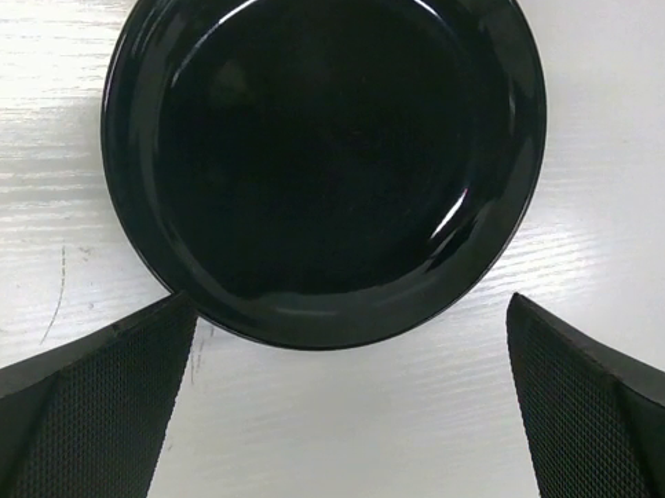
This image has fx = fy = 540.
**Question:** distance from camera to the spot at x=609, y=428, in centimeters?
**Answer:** I'd estimate 8.1 cm.

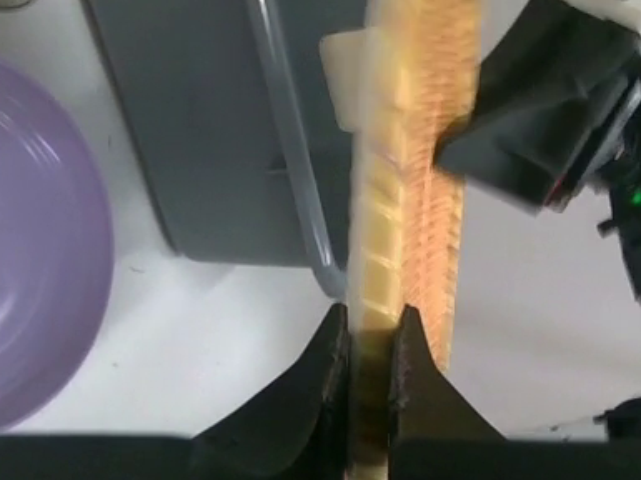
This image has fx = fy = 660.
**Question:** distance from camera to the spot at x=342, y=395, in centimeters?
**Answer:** I'd estimate 9.0 cm.

